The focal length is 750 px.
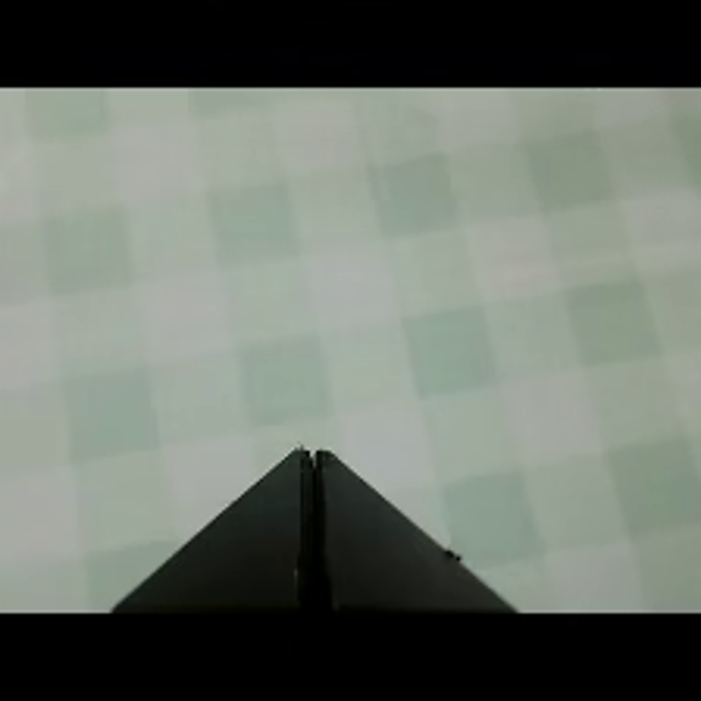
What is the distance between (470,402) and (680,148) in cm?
16.8

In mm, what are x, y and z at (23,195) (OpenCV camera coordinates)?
(-142, -78, 352)

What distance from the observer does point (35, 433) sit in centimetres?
32.9

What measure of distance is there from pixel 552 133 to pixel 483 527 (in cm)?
19.4

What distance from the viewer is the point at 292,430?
1.096 ft

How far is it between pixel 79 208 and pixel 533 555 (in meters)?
0.260

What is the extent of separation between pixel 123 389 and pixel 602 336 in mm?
220

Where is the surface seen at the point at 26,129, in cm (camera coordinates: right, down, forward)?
(-14.4, -11.2, 36.0)

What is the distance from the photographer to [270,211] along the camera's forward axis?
0.355 m

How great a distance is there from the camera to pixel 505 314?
0.349 m

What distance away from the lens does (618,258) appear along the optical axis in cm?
35.7

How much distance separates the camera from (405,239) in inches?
13.98

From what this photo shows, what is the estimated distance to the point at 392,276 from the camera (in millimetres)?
351

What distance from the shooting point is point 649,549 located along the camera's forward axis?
0.329m

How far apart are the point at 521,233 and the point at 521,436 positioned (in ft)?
0.319

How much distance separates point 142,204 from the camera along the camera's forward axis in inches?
13.93

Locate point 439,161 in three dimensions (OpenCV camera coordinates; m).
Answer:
(0.055, -0.098, 0.364)

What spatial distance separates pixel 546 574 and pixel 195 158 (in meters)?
0.249
